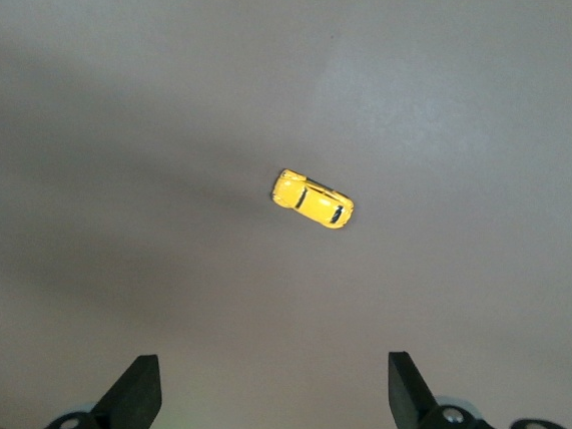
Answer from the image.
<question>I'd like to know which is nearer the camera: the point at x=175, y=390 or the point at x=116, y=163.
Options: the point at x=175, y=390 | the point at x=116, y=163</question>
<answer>the point at x=116, y=163</answer>
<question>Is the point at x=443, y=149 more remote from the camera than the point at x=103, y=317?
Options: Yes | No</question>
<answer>No</answer>
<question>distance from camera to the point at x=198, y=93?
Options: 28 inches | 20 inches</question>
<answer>20 inches</answer>
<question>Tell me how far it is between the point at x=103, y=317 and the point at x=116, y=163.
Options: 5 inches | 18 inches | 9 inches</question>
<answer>9 inches</answer>
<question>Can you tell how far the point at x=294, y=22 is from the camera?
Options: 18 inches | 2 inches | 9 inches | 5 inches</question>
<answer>18 inches</answer>
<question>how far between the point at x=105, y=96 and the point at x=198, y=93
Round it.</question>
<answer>5 inches.</answer>
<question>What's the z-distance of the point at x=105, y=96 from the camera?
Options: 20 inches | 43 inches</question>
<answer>20 inches</answer>
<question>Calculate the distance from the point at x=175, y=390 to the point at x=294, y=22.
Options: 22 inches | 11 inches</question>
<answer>22 inches</answer>
